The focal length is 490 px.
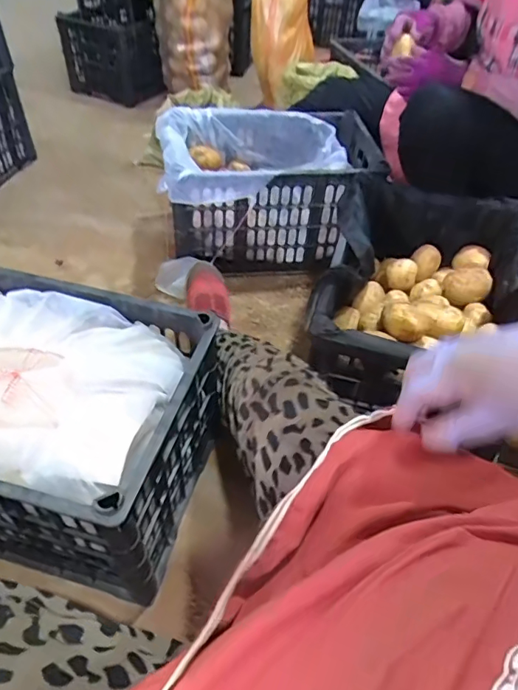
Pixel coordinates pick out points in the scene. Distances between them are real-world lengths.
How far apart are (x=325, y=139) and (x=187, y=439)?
0.842 metres

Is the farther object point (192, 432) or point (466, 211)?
point (466, 211)

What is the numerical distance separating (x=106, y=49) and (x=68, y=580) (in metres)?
1.747

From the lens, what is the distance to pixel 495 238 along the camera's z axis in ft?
3.162

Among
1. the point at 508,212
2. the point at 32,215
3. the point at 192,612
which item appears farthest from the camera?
the point at 32,215

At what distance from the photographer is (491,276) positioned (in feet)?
3.065

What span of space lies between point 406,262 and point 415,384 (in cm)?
60.2

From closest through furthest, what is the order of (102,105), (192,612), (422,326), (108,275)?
(192,612) < (422,326) < (108,275) < (102,105)

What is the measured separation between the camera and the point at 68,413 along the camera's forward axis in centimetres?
60.9

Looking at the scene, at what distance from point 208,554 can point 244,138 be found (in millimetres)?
953

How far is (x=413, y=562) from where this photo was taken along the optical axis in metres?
0.282

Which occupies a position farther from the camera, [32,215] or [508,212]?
[32,215]

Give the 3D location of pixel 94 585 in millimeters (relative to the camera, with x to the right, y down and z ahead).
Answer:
(-241, 353, 722)

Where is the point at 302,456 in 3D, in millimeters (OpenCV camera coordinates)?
(45, 117, 517)

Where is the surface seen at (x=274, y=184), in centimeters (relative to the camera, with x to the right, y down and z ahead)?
(3.3, -33.6, 103.4)

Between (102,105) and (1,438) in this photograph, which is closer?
(1,438)

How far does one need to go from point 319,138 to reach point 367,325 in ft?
1.908

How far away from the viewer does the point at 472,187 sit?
1112mm

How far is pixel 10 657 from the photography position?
15.16 inches

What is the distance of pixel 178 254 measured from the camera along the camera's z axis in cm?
116.5

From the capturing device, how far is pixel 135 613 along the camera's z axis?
2.289 feet

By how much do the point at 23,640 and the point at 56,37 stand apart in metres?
1.943

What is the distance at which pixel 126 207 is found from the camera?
1.421 m
